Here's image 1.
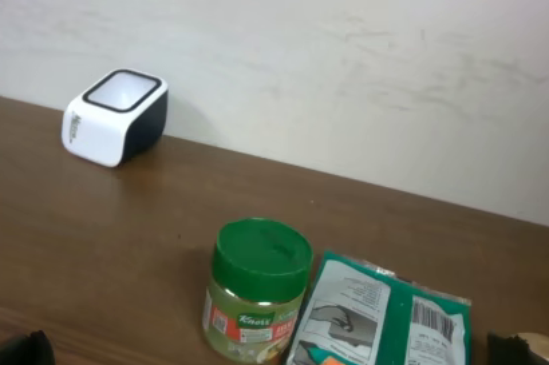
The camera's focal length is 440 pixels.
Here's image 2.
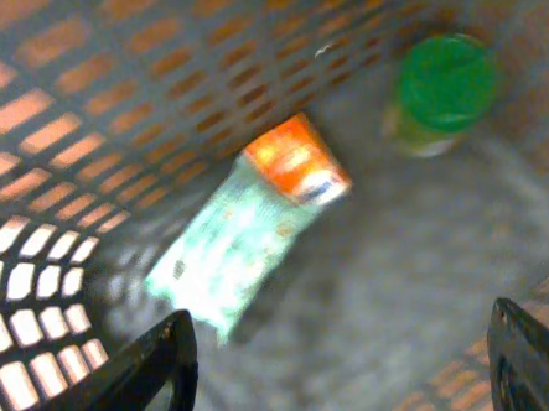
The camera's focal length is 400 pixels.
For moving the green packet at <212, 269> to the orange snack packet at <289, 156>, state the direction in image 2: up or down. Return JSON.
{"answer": "up"}
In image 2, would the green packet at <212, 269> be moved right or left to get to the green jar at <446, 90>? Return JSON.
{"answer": "right"}
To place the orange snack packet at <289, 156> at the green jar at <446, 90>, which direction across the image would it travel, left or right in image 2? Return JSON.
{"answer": "right"}
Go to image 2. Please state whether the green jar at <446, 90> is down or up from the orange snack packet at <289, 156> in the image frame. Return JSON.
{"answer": "up"}
